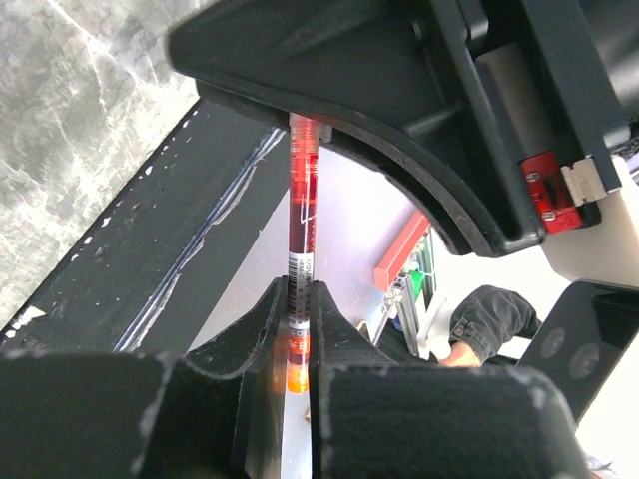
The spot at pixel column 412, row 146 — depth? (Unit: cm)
9.4 cm
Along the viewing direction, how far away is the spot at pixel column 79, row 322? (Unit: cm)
21.7 cm
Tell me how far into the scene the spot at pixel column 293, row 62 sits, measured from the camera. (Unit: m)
0.111 m
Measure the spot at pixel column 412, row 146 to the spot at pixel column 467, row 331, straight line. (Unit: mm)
864 mm
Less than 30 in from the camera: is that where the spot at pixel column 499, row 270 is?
no
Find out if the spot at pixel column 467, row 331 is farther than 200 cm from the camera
no
